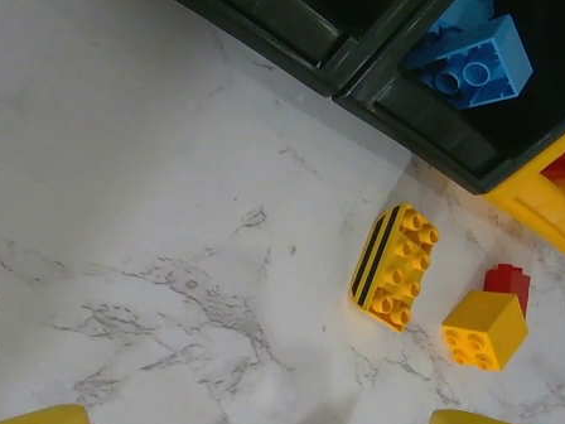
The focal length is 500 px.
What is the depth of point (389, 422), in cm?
29.3
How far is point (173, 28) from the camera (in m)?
0.204
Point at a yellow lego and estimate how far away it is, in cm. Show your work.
Location: (395, 261)
Edge pixels: (374, 315), (414, 208)
Size in the image = sqrt((414 - 374)^2 + (315 - 208)^2) = 114 px
Actual size ≈ 6.2 cm
Depth = focal length * actual size / size in the image = 500 * 6.2 / 114 = 27.2 cm
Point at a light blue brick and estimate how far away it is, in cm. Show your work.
Location: (478, 66)
Edge pixels: (457, 31), (478, 105)
Size in the image = sqrt((478 - 457)^2 + (105 - 31)^2) = 77 px
Actual size ≈ 3.6 cm
Depth = focal length * actual size / size in the image = 500 * 3.6 / 77 = 23.4 cm
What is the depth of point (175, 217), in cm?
21.0
